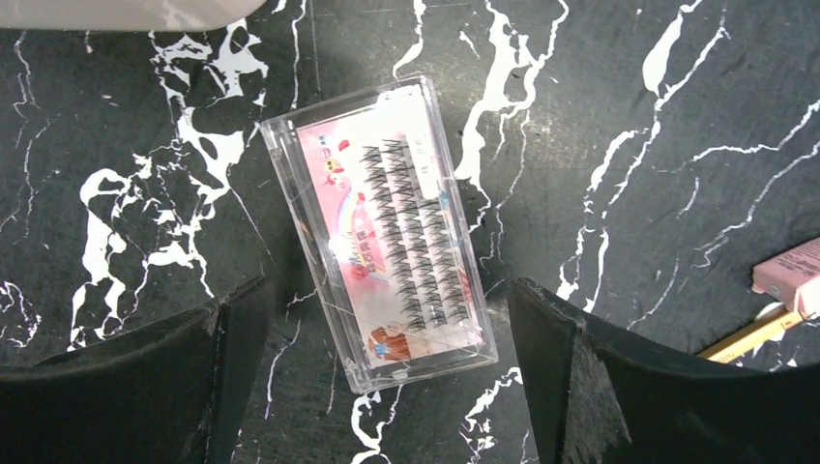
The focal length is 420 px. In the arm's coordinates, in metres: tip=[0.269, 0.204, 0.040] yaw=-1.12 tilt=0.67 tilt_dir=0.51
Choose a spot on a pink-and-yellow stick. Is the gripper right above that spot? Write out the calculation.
Pink-and-yellow stick: pixel (785, 280)
Where the gripper would land: (394, 264)
Error right in the picture ≈ 0.153 m
Error up in the picture ≈ -0.002 m
Picture right, in the arm's axes = (cos(yaw), sin(yaw)) = (cos(-1.12), sin(-1.12)) = (0.436, -0.900)
Picture up, in the arm's axes = (-sin(yaw), cos(yaw)) = (0.900, 0.436)
Move = error right · picture right + error up · picture up = 0.153 · (0.436, -0.900) + (-0.002) · (0.900, 0.436) = (0.065, -0.139) m
Goal = tip + move = (0.269, 0.204) + (0.065, -0.139) = (0.334, 0.065) m
Length of the move = √(0.065² + (-0.139)²) = 0.153 m
Lined up (within 0.02 m)? 0.153 ≥ 0.02, so no
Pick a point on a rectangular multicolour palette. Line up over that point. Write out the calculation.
Rectangular multicolour palette: pixel (382, 232)
Where the gripper would land: (394, 264)
Error right in the picture ≈ -0.004 m
Error up in the picture ≈ 0.014 m
Picture right, in the arm's axes = (cos(yaw), sin(yaw)) = (cos(-1.12), sin(-1.12)) = (0.436, -0.900)
Picture up, in the arm's axes = (-sin(yaw), cos(yaw)) = (0.900, 0.436)
Move = error right · picture right + error up · picture up = -0.004 · (0.436, -0.900) + 0.014 · (0.900, 0.436) = (0.011, 0.010) m
Goal = tip + move = (0.269, 0.204) + (0.011, 0.010) = (0.280, 0.214) m
Length of the move = √(0.011² + 0.010²) = 0.015 m
Lined up before the move (within 0.02 m)? 0.015 < 0.02, so yes
